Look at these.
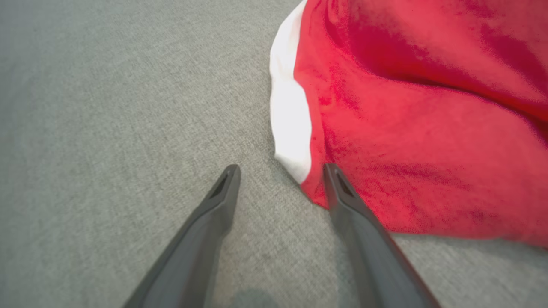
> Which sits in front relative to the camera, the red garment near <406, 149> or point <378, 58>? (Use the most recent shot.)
red garment near <406, 149>
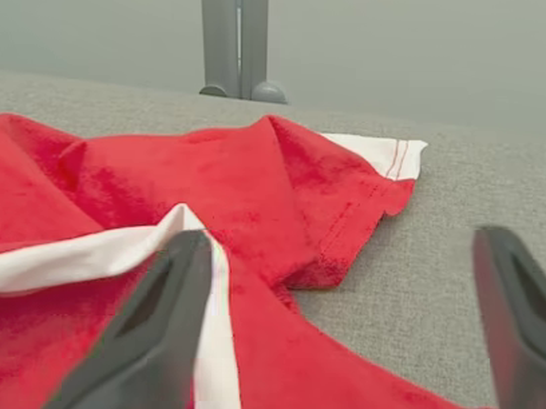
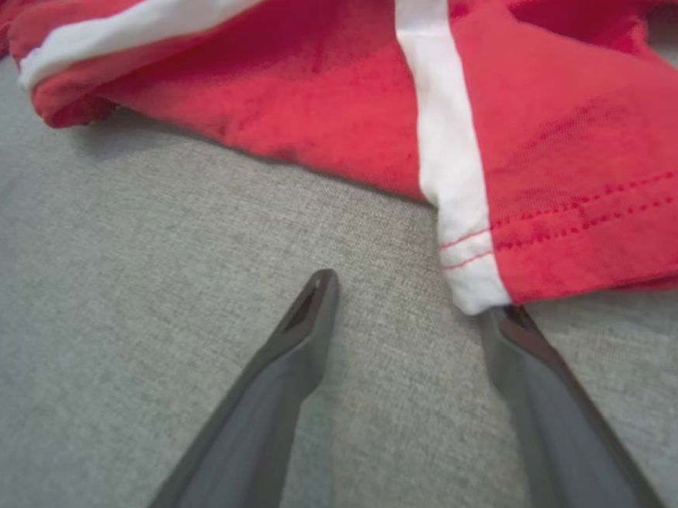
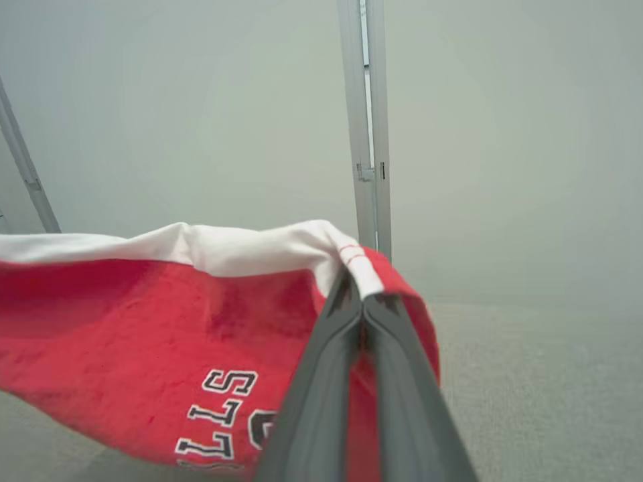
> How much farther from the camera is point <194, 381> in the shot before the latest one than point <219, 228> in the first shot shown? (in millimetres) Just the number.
29
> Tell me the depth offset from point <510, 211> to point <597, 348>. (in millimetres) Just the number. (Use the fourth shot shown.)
-318
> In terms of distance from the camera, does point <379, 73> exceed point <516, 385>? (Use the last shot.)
yes
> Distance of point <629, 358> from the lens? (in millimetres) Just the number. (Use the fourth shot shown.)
277
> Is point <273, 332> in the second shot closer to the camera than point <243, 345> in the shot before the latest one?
no
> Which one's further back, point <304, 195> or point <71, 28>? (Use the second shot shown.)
point <71, 28>
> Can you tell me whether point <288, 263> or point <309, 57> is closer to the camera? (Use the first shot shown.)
point <288, 263>
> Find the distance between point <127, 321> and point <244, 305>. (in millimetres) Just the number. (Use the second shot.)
135
